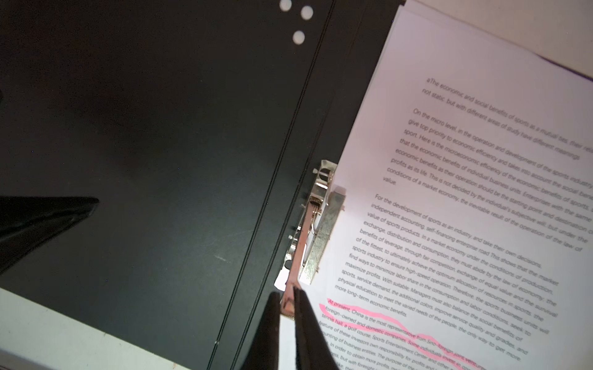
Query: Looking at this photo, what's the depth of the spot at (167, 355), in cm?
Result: 18.7 centimetres
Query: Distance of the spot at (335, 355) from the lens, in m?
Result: 0.173 metres
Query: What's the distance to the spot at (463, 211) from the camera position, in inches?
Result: 5.9 inches
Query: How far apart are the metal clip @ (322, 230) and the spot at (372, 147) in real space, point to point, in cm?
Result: 6.7 centimetres
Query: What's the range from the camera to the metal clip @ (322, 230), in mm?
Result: 157 millimetres
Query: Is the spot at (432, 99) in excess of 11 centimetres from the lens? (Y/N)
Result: Y
